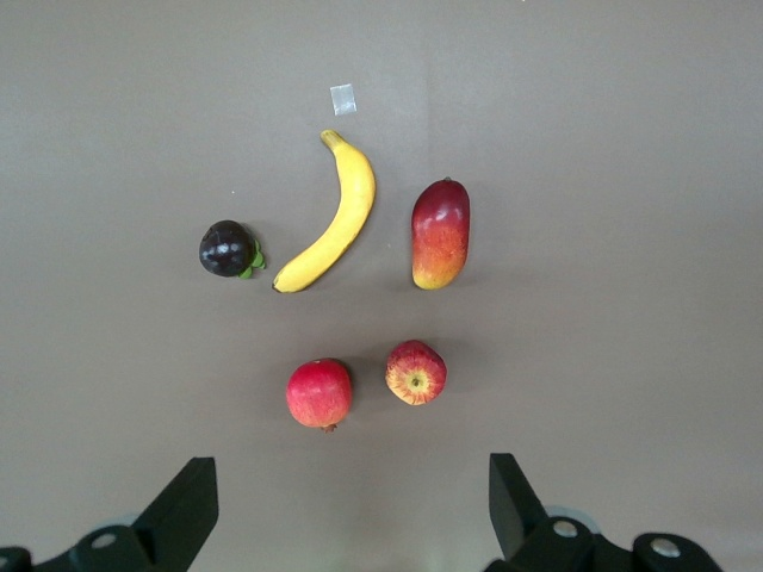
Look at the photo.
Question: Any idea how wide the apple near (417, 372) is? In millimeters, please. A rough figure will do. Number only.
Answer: 73

